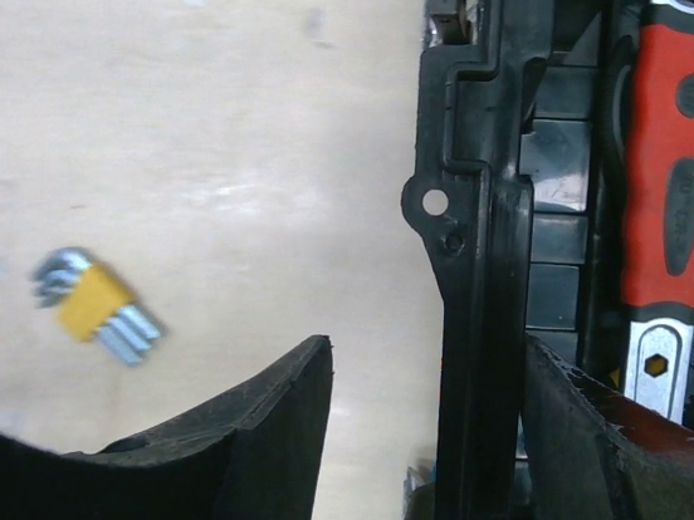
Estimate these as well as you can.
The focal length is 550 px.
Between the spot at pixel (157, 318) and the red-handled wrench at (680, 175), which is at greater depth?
the spot at pixel (157, 318)
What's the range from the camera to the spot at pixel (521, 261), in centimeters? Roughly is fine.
approx. 12 centimeters
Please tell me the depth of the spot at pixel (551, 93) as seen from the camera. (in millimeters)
approx. 153 millimeters
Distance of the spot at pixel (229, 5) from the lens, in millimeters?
approx. 235 millimeters
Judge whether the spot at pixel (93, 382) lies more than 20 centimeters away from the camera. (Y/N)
Y
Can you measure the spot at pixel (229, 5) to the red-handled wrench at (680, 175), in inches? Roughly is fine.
approx. 8 inches
